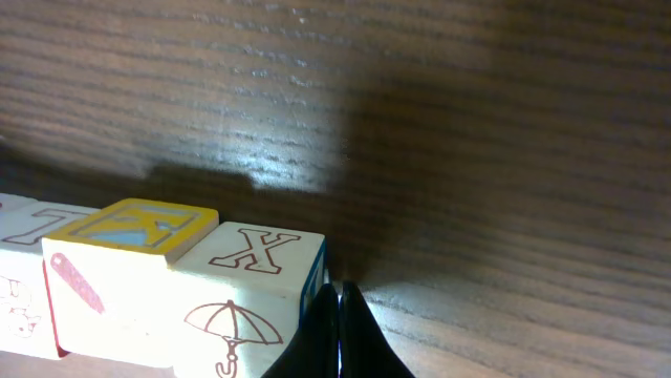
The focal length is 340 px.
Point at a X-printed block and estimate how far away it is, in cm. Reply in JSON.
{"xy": [247, 277], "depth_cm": 7.6}
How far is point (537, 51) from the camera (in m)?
0.08
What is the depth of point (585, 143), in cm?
8.2
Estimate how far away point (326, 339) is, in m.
0.07
